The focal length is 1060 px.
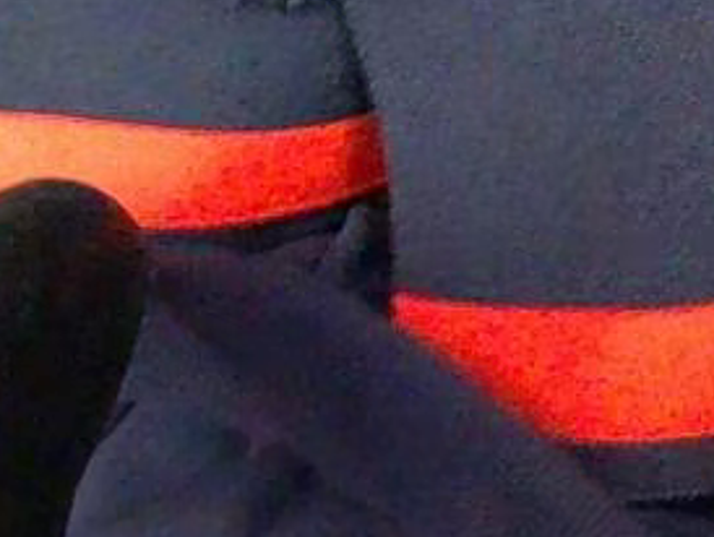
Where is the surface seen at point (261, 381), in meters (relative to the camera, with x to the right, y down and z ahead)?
(-0.009, 0.011, 0.100)

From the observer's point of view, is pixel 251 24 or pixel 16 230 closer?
pixel 16 230

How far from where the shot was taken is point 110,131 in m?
0.118

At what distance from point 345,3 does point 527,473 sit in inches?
1.91

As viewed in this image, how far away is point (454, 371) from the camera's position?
3.87 inches

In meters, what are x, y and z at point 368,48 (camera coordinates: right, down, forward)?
(0.001, -0.021, 0.104)

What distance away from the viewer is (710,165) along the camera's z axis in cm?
9.3

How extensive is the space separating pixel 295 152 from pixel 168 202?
0.015 m

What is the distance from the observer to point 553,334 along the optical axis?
10.2 centimetres

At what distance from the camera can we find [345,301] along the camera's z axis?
0.096m

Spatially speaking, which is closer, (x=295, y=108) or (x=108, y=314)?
(x=108, y=314)

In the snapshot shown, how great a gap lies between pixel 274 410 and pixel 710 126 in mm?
47

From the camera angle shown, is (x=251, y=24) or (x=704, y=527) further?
(x=251, y=24)

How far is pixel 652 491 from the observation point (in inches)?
3.76

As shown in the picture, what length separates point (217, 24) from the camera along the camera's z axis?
0.369 feet

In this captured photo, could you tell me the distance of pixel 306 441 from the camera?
9.9 centimetres

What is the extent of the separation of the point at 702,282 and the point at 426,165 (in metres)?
0.028

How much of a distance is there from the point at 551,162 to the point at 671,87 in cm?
1.3

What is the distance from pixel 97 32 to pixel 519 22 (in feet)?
0.156

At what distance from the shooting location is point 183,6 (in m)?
0.114

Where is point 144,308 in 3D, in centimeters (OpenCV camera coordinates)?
(-1.9, 0.4, 9.9)
